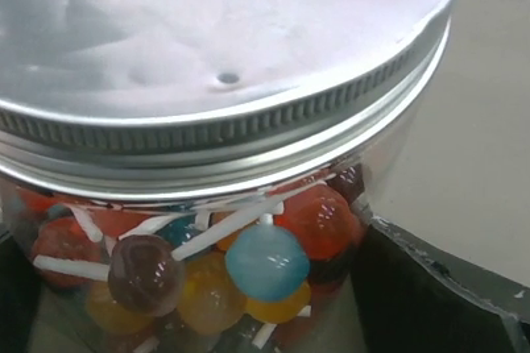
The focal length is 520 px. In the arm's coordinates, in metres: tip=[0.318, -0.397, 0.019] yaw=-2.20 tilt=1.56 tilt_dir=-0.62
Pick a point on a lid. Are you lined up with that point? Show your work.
Lid: pixel (124, 17)
Going straight down, the gripper lands at: (194, 222)
Error right in the image: about -0.002 m
Error up in the image: about -0.025 m (measured parallel to the ground, though from here the point appears above the landing spot)
Image right, in the arm's axes = (cos(yaw), sin(yaw)) = (cos(-2.20), sin(-2.20)) = (-0.589, -0.808)
Image up, in the arm's axes = (-sin(yaw), cos(yaw)) = (0.808, -0.589)
Move = error right * image right + error up * image up = -0.002 * (-0.589, -0.808) + (-0.025) * (0.808, -0.589) = (-0.019, 0.016) m
Goal = tip + move = (0.318, -0.397) + (-0.019, 0.016) = (0.299, -0.381) m
Distance to move = sqrt((-0.019)^2 + 0.016^2) = 0.025 m
Lined up (within 0.02 m)? 0.025 >= 0.02, so no
